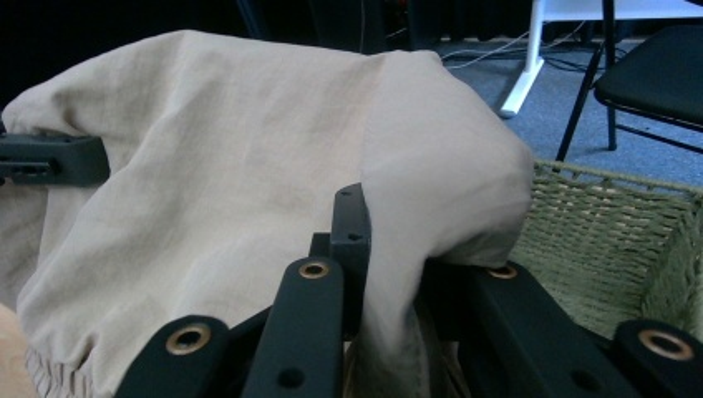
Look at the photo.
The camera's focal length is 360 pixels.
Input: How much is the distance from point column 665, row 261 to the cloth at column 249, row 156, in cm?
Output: approx. 31.3 cm
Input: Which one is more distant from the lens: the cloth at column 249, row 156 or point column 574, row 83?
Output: point column 574, row 83
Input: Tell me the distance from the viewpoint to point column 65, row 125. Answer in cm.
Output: approx. 16.5 cm
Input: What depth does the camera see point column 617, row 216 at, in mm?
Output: approx. 289 mm
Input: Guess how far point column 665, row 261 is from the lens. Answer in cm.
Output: approx. 27.2 cm
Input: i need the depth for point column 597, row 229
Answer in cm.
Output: approx. 30.8 cm
